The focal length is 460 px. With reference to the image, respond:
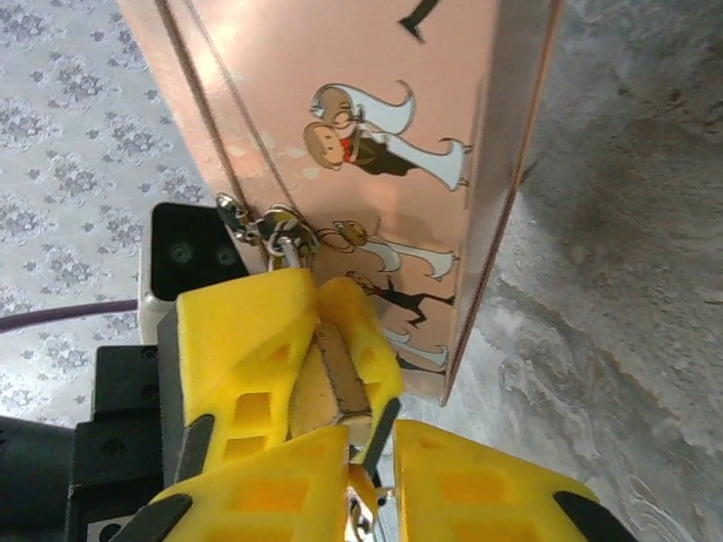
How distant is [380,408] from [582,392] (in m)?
0.143

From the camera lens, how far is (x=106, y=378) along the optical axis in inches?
6.01

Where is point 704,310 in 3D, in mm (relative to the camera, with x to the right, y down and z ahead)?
(126, 14, 164)

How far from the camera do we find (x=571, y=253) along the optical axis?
24.6 centimetres

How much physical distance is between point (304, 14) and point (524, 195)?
0.815ft

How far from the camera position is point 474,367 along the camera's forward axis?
1.147ft

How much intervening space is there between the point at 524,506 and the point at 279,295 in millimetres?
69

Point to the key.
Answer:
[364,492]

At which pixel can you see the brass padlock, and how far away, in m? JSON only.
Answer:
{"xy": [338, 371], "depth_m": 0.104}

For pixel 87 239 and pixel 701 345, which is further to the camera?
pixel 87 239

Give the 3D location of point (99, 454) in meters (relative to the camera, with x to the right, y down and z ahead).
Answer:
(-0.080, 0.056, 0.140)

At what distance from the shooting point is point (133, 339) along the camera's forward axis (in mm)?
599

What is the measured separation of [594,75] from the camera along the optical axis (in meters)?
0.239

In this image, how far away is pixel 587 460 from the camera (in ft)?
0.713

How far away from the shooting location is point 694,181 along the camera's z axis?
6.84 inches

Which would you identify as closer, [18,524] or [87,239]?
[18,524]

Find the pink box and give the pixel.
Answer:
[378, 130]

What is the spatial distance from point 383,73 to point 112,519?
0.144m

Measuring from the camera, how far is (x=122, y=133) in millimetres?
558
